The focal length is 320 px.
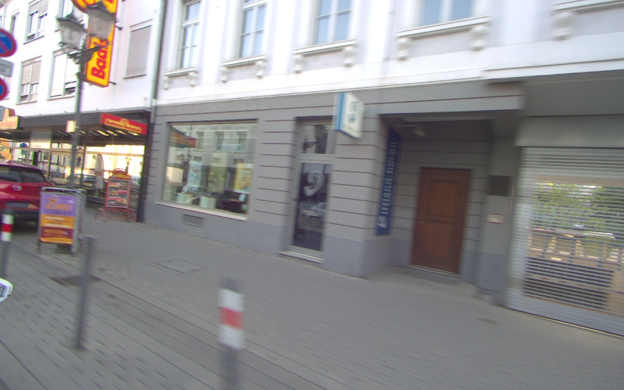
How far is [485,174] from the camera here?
7325mm

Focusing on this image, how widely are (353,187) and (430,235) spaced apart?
266cm

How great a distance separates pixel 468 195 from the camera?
300 inches

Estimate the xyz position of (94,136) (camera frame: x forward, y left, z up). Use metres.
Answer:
(13.52, 9.22, 2.71)

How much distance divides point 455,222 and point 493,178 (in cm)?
131

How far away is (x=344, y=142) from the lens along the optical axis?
275 inches

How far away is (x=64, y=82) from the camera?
49.0 feet

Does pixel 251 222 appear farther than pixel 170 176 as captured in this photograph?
No

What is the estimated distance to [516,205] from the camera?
22.5ft

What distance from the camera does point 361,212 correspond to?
6.68 m

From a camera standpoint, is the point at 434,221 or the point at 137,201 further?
the point at 137,201

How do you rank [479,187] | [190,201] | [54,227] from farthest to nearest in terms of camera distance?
[190,201] → [479,187] → [54,227]

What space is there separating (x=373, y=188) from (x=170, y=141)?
729 cm

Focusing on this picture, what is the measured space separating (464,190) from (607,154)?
2.62 metres

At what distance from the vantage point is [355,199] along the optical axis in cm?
678

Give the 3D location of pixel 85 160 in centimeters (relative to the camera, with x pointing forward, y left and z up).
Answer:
(1346, 955, 174)

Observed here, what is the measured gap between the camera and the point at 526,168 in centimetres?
686

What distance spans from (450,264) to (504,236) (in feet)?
4.52

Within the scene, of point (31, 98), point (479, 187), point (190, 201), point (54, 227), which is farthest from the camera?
point (31, 98)

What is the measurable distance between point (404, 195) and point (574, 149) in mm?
3507

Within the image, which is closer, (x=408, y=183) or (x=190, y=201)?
(x=408, y=183)

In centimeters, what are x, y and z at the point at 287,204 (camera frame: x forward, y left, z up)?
(784, 62, -1)

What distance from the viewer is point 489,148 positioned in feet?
24.1
